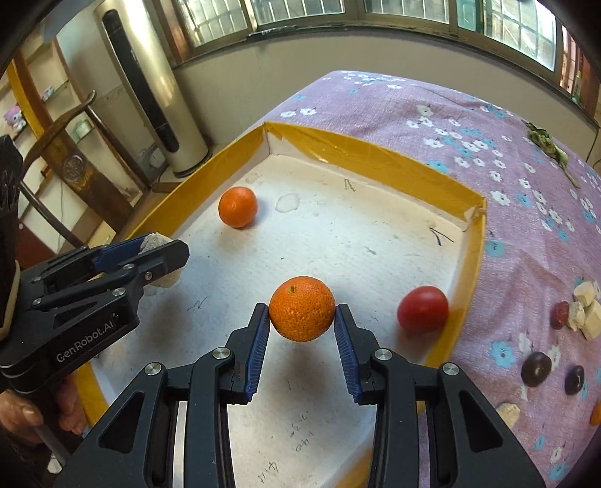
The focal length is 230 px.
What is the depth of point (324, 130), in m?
0.192
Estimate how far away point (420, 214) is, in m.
0.176
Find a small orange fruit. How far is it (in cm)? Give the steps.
Position in the image: (239, 205)
Edge pixels: (237, 186), (237, 228)
Span in pixels = 228 - 186 = 42 px
Real span ~ 3.4 cm
Depth = focal length * real span / span in pixels = 230 * 3.4 / 42 = 18.6 cm
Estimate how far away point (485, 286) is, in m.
0.132
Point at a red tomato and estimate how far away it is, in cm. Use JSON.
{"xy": [422, 312], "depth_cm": 11.5}
